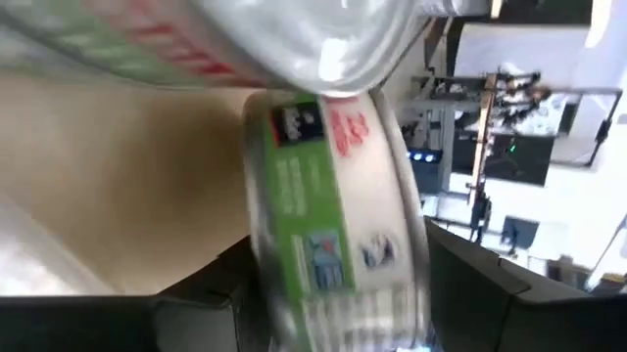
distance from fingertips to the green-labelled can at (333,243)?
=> 1.8 in
